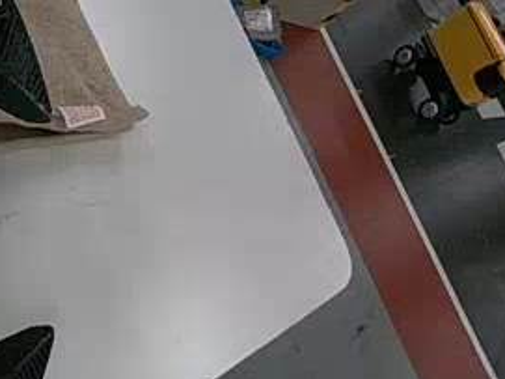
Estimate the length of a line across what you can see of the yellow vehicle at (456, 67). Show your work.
Physical span: about 72.3 cm
Opposite edges: (436, 29), (476, 105)
Span in pixels = sqrt((476 - 436)^2 + (105 - 29)^2) = 86 px
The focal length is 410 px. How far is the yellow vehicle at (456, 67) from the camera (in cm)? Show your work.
Distance from the camera = focal length * physical span / span in pixels = 410 * 72.3 / 86 = 344.7 cm
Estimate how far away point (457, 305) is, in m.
2.637
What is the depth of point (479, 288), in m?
2.990
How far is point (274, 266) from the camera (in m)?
0.353
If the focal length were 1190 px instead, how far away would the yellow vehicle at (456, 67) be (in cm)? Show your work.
Distance from the camera = focal length * physical span / span in pixels = 1190 * 72.3 / 86 = 1000.4 cm
